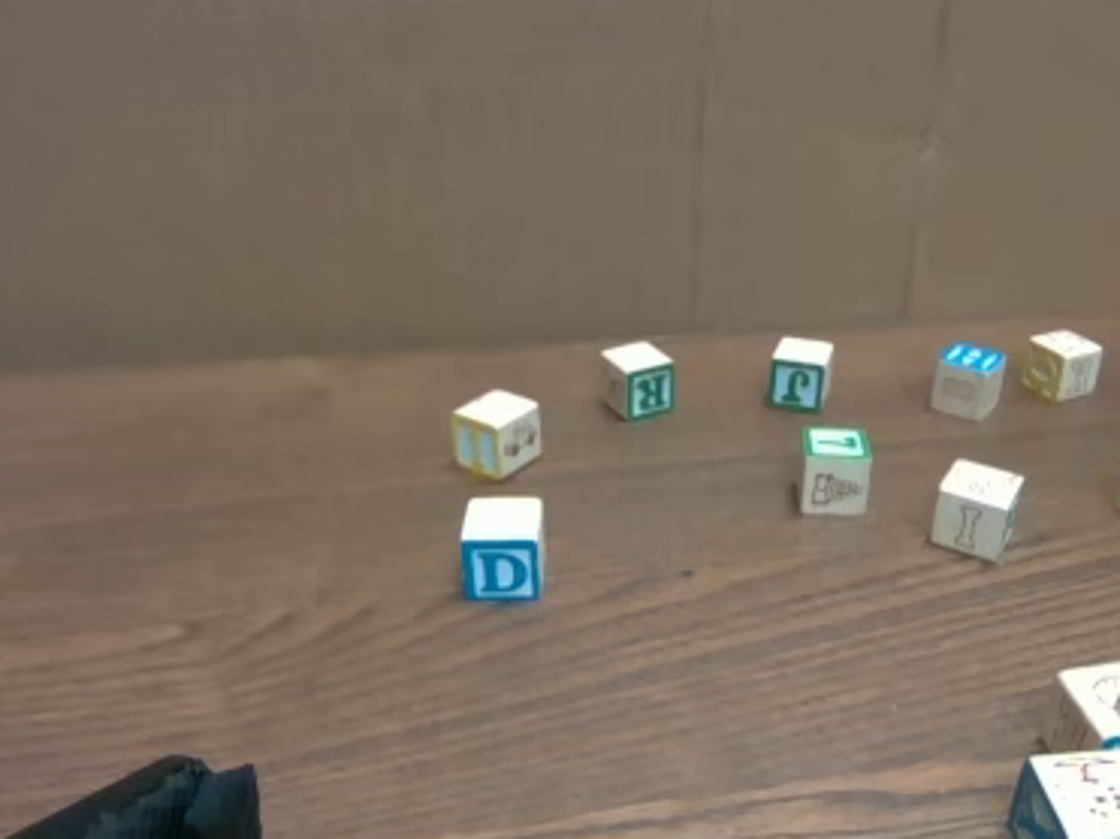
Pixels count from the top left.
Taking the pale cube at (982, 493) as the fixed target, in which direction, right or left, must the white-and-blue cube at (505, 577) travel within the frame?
Right.
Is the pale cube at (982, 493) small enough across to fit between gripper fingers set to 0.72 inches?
No.
